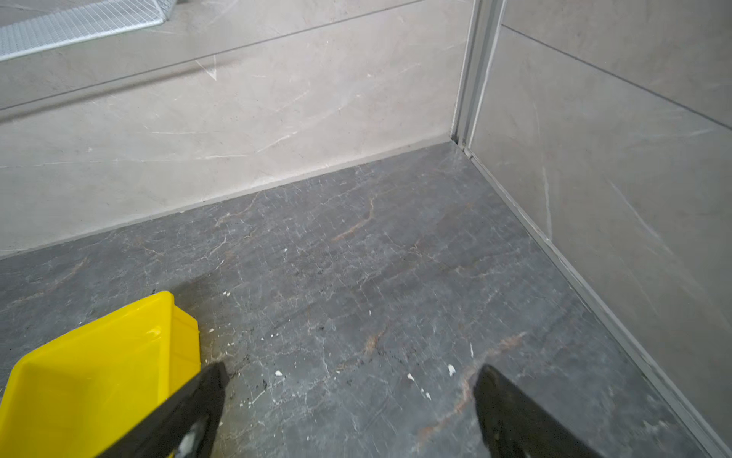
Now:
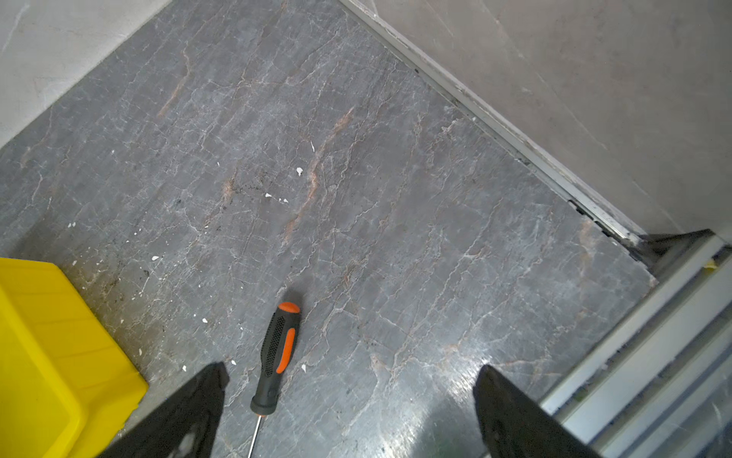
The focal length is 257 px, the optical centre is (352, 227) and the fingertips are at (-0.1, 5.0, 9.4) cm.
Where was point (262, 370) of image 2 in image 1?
out of view
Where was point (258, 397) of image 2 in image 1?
out of view
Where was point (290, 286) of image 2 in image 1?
out of view
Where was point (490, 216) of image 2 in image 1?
out of view
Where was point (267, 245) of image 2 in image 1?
[395, 439]
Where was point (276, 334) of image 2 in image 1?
out of view
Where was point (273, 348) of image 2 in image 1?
out of view
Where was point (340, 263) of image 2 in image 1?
out of view
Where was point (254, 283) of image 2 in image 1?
out of view
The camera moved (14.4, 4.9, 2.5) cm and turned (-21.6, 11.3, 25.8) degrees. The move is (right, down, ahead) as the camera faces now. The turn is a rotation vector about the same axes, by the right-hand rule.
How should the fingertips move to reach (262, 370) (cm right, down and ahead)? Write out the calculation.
Same point in image 1: out of view, so can't triangulate
Estimated depth ≈ 24.5 cm
Right of the camera ≈ -8.6 cm
Down from the camera ≈ 12.8 cm
Offset = (right, down, depth) − fingertips = (-8.6, 12.8, 24.5) − (-0.1, 5.0, 9.4) = (-8.5, 7.8, 15.1) cm
If I closed now, would that point be between the fingertips? no
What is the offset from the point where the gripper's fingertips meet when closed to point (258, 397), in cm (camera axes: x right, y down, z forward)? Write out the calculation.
Same point in image 1: out of view, so can't triangulate
Estimated depth ≈ 24.1 cm
Right of the camera ≈ -8.8 cm
Down from the camera ≈ 15.0 cm
Offset = (right, down, depth) − fingertips = (-8.8, 15.0, 24.1) − (-0.1, 5.0, 9.4) = (-8.7, 10.0, 14.7) cm
If I closed now, would that point be between the fingertips? no
